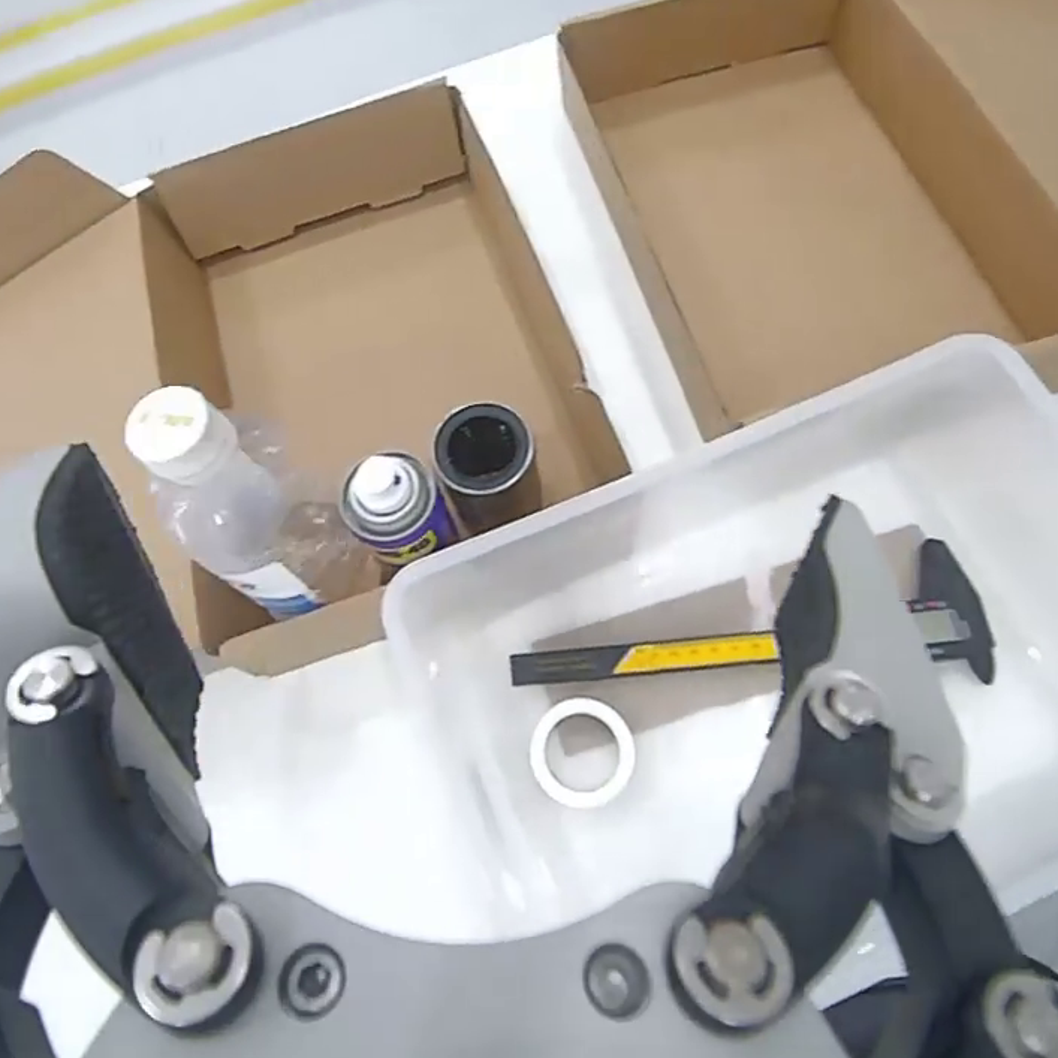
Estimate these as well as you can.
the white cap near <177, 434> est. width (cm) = 3.3
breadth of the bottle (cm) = 5.4
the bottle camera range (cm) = 26.6
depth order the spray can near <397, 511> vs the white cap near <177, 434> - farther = spray can
